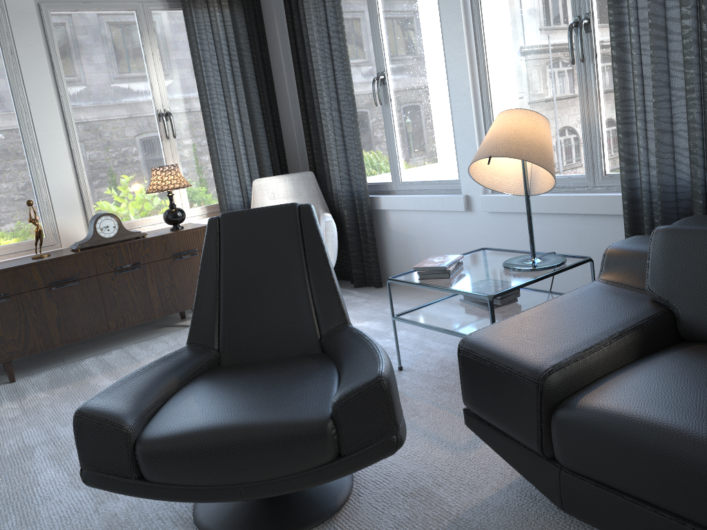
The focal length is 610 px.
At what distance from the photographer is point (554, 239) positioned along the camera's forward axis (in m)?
2.92

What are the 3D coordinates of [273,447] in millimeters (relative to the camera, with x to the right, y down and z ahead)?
(-194, 498, 1472)

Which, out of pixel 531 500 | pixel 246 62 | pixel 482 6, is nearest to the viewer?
pixel 531 500

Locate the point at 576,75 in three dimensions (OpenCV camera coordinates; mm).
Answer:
(988, -730, 2707)

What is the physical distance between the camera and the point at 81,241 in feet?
11.5

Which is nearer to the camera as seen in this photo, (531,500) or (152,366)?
(531,500)

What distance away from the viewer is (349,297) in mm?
3930

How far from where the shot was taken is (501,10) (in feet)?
9.71

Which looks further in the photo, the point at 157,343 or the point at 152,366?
the point at 157,343

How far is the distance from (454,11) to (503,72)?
0.42m

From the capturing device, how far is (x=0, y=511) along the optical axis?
1967mm

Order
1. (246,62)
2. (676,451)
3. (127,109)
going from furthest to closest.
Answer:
(246,62) > (127,109) > (676,451)

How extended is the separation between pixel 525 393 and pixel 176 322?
2956 mm

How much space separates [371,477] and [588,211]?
1554 millimetres

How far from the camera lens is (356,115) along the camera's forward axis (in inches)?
152

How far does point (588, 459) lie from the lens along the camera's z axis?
53.1 inches

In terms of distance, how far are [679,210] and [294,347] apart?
153 cm

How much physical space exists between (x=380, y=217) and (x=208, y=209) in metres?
1.21

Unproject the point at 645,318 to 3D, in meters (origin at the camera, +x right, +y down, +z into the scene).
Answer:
(0.81, 0.22, 1.69)

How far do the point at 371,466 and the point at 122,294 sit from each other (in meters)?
2.15

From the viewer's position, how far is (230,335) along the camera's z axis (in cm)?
201

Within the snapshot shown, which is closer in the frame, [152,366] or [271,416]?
[271,416]

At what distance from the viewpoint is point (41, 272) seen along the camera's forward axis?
326 cm
